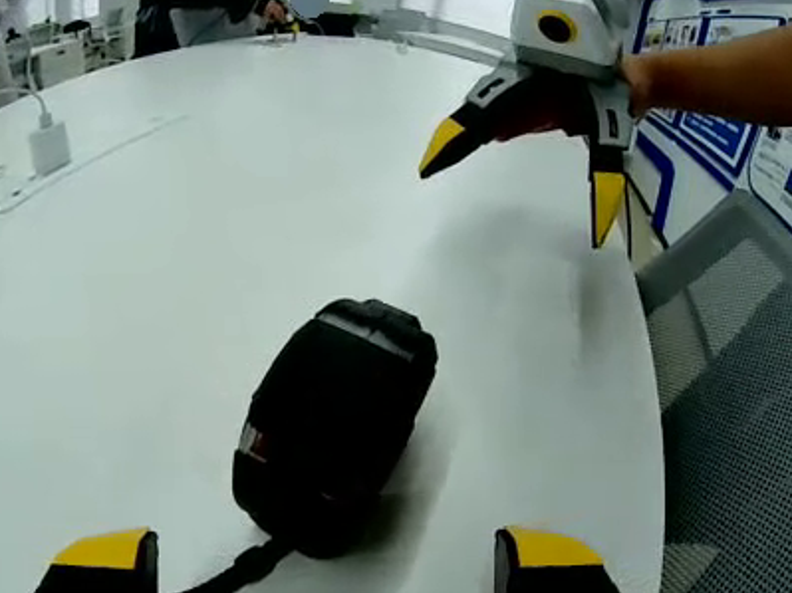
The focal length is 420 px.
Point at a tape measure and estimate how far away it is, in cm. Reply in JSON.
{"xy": [334, 421], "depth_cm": 11.1}
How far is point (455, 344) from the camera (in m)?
0.247
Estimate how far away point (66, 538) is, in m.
0.138
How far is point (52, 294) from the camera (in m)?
0.236
